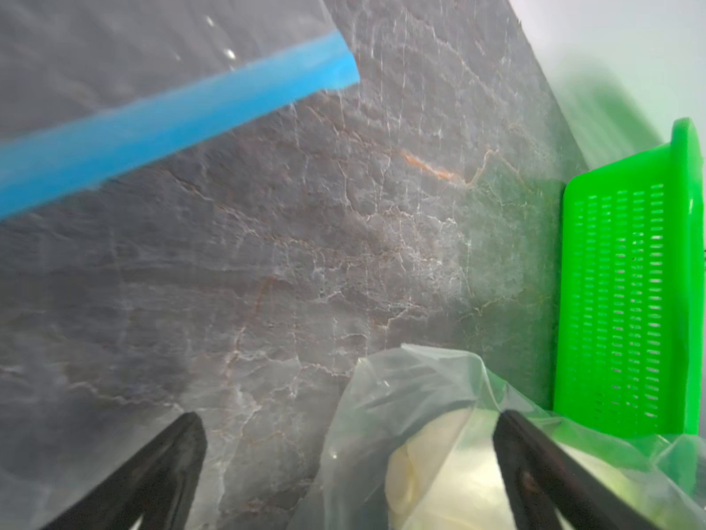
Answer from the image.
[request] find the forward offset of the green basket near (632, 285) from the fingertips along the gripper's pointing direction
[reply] approx. 17.4 centimetres
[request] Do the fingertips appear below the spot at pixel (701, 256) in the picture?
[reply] yes
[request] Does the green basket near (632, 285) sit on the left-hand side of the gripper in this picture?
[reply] no
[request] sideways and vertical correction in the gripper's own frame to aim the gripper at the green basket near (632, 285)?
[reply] 26.8 centimetres right, 5.6 centimetres down
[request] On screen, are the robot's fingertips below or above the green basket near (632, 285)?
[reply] below
